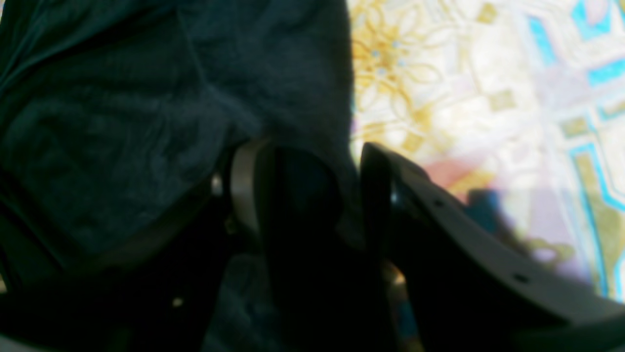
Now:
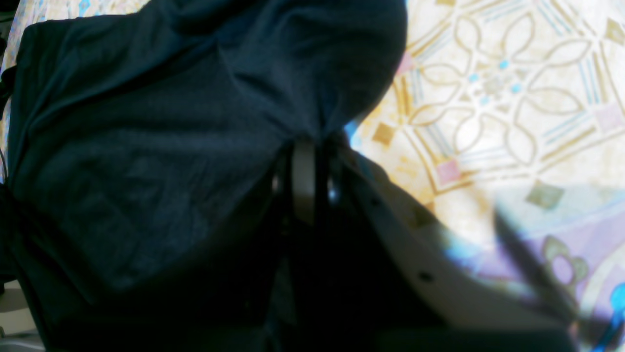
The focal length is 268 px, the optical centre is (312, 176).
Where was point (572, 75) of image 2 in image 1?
[438, 54]
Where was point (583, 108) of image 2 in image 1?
[442, 79]
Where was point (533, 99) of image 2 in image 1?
[411, 72]
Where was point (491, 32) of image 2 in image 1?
[389, 18]
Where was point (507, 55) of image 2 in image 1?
[398, 37]
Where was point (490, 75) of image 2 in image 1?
[386, 52]
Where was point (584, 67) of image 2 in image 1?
[448, 47]
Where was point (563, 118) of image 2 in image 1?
[429, 86]
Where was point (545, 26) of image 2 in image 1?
[424, 16]
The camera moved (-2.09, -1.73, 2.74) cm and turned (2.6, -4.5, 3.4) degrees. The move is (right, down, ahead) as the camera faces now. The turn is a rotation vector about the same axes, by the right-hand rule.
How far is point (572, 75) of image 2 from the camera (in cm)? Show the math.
Match in image 1: (438, 54)
Lens distortion: small
Without the rotation = (438, 54) rotated by (-2.6, 4.5, -3.4) degrees = (454, 56)
Parallax in x = 454 - 572 = -118 px
Pixels from centre = 454 - 312 = 142 px
Depth = (focal length * move right - pixels from centre * move ahead) / parallax = (268 * (-2.09) - 142 * 2.74) / (-118) = (-560.12 - 389.08) / (-118) = -949.2 / (-118) = 8.0 cm
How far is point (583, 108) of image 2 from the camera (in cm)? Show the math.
Match in image 1: (442, 79)
Lens distortion: small
Without the rotation = (442, 79) rotated by (-2.6, 4.5, -3.4) degrees = (461, 81)
Parallax in x = 461 - 583 = -122 px
Pixels from centre = 461 - 312 = 149 px
Depth = (focal length * move right - pixels from centre * move ahead) / parallax = (268 * (-2.09) - 149 * 2.74) / (-122) = (-560.12 - 408.26) / (-122) = -968.38 / (-122) = 7.9 cm
